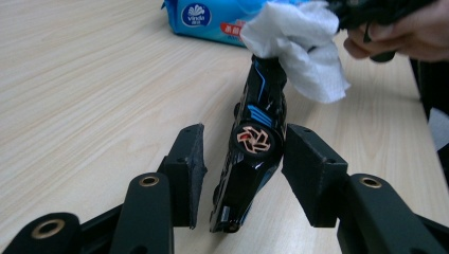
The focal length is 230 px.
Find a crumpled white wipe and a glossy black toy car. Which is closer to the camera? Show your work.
Crumpled white wipe: at (302, 44), depth ~ 15.4 cm
Glossy black toy car: at (254, 153), depth ~ 8.8 cm
Compare the depths: 8.8 < 15.4
Closer to the camera: glossy black toy car
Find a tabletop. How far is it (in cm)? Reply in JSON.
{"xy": [95, 95], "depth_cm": 20.3}
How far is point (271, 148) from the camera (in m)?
0.09
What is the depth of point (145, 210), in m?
0.06
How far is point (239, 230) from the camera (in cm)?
14.5
